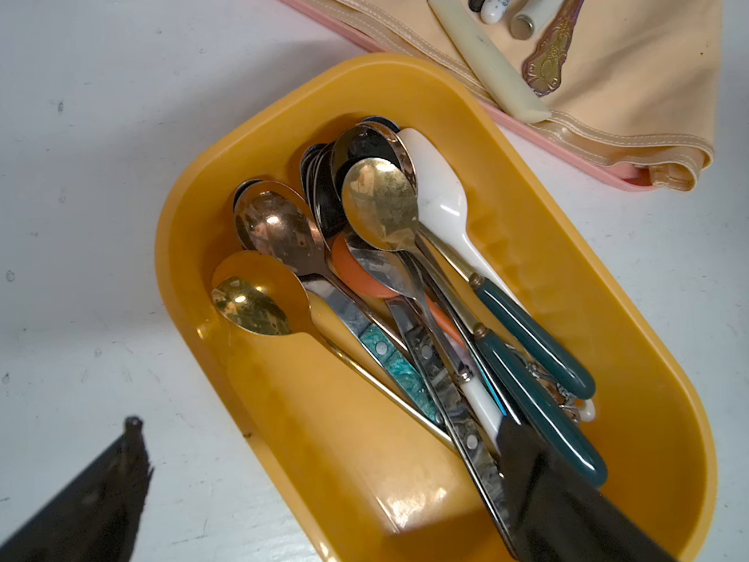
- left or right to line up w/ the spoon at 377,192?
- right
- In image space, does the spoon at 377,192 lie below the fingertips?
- no
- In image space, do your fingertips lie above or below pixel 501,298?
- below
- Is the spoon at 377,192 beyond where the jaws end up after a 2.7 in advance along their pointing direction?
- yes
